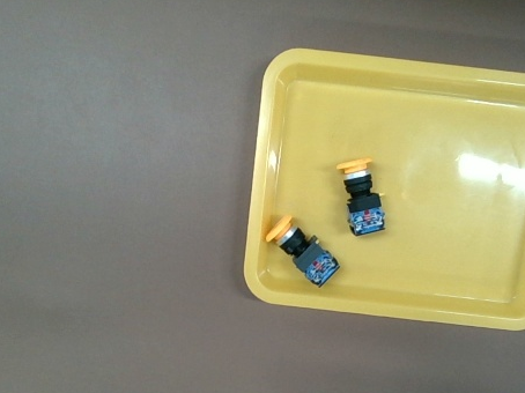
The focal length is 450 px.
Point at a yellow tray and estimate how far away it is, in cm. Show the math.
Pixel: (474, 148)
Endpoints: (401, 316), (429, 64)
Size in the image = √((429 − 401)² + (316 − 64)²) = 254 px
Physical size ≈ 26.2 cm
Distance from the camera = focal length × physical size / size in the image = 450 × 26.2 / 254 = 46.4 cm
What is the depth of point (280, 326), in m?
0.52
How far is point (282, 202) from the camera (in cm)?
49.6
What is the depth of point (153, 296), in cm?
51.7
